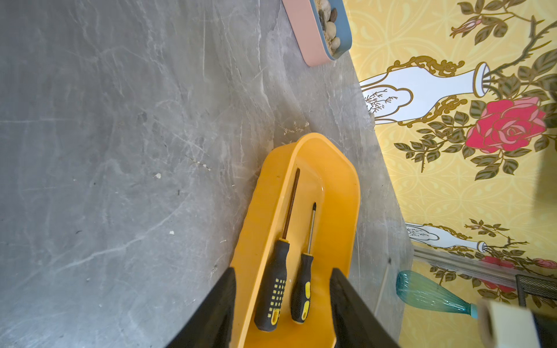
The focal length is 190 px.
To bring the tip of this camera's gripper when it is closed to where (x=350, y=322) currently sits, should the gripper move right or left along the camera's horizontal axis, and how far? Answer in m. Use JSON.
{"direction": "right", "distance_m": 0.024}

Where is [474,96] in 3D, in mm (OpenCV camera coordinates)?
(392, -136, 391)

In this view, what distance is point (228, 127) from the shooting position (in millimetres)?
220

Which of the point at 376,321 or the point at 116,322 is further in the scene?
the point at 116,322

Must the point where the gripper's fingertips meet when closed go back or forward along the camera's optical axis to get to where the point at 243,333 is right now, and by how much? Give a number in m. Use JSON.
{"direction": "forward", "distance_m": 0.062}

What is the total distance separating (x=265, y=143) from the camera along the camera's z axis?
25.7cm

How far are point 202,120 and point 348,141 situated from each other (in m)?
0.312

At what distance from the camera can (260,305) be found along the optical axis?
232 millimetres

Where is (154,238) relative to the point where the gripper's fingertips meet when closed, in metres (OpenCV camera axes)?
(-0.110, 0.007, 0.075)

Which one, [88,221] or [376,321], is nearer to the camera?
[376,321]

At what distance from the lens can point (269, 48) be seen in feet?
0.859

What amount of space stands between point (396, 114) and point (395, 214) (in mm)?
311

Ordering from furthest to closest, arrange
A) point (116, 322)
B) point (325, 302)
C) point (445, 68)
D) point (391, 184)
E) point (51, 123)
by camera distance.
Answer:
point (391, 184) > point (445, 68) > point (325, 302) > point (116, 322) > point (51, 123)

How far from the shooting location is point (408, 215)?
718mm

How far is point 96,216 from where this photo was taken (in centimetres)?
14.5

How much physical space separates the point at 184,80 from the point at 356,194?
10.57 inches

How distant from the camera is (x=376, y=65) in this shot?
17.33 inches

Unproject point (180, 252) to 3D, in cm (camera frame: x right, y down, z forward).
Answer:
(-9.4, 7.4, 18.4)

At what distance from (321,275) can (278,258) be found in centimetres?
9.5

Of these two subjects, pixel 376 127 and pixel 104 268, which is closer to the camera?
pixel 104 268

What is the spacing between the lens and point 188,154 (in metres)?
0.190

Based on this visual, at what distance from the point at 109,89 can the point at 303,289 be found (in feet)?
1.008

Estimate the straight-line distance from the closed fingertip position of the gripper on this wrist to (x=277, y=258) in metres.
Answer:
0.170

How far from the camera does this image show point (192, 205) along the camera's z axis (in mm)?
192

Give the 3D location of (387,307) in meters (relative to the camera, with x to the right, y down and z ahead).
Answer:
(0.315, 0.381, 0.570)

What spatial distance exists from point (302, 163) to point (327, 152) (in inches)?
2.07

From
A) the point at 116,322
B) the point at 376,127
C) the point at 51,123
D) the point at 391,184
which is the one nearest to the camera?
the point at 51,123
